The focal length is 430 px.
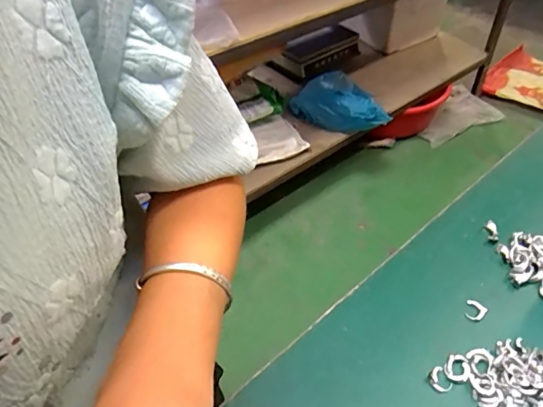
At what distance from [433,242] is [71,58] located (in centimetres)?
26.2

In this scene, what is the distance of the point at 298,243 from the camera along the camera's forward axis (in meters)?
1.241

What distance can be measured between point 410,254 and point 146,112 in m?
0.206

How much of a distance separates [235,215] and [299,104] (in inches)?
40.24

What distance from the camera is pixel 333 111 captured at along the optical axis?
1188 millimetres

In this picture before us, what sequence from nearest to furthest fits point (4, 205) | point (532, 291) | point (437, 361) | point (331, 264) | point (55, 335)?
point (4, 205), point (55, 335), point (437, 361), point (532, 291), point (331, 264)

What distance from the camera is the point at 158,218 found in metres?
0.301

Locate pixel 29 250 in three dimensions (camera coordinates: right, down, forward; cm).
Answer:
(-9.7, 1.9, 18.1)

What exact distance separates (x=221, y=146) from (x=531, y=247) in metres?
0.235

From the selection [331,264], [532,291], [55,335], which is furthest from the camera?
[331,264]

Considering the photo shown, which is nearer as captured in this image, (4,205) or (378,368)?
(4,205)

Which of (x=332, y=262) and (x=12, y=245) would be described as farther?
(x=332, y=262)

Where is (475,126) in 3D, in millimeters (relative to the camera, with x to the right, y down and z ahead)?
(729, -276, 1506)

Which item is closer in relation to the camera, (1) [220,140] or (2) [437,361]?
(2) [437,361]

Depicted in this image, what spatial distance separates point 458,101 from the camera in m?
1.585

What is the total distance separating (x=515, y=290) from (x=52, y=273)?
0.280 meters

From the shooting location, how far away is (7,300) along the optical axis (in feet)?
0.576

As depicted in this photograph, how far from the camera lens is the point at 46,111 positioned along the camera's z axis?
185mm

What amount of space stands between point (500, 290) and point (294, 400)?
159 millimetres

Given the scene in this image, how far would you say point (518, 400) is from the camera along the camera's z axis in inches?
9.33

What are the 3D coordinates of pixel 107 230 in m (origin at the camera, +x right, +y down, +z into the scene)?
(-0.083, 0.014, 0.227)

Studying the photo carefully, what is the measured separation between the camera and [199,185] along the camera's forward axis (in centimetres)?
30.4

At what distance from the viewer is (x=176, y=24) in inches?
8.56
